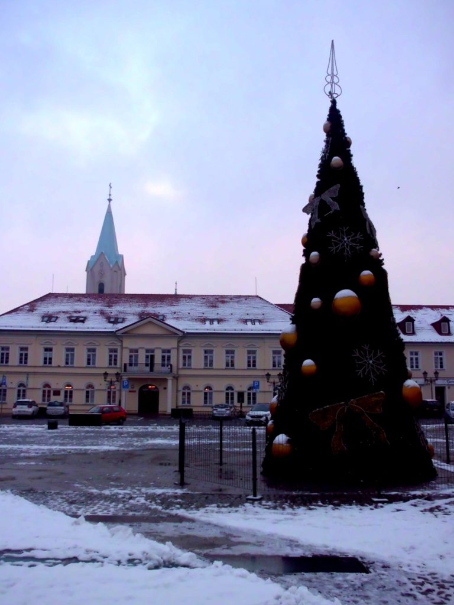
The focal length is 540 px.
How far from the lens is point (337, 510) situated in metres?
9.27

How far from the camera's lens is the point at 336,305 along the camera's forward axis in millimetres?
11852

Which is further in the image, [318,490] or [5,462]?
[5,462]

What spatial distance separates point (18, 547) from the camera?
22.9 feet

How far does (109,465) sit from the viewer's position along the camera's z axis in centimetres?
1459

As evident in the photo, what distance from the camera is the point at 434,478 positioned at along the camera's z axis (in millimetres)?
11836

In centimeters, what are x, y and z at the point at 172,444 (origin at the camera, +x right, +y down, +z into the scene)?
(-204, 531, 2030)

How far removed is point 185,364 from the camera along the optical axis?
46.5 meters

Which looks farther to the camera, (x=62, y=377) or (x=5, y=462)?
(x=62, y=377)

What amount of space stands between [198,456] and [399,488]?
6862 mm

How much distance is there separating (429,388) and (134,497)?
41.2 metres

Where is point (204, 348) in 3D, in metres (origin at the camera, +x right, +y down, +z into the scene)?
(-1.90, 3.99, 46.69)

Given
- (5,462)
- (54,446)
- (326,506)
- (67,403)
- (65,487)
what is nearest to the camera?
(326,506)

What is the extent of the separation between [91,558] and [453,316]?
49657mm

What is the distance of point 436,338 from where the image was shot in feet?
158

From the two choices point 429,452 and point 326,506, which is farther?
point 429,452

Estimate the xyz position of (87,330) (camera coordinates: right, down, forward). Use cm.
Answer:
(-1188, 240, 4638)

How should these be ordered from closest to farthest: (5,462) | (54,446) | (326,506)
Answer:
(326,506)
(5,462)
(54,446)

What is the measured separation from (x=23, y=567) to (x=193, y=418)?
3420cm

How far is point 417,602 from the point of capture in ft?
17.9

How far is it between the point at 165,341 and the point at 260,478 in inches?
1355

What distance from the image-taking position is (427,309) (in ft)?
170

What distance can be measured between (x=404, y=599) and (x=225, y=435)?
57.6 feet
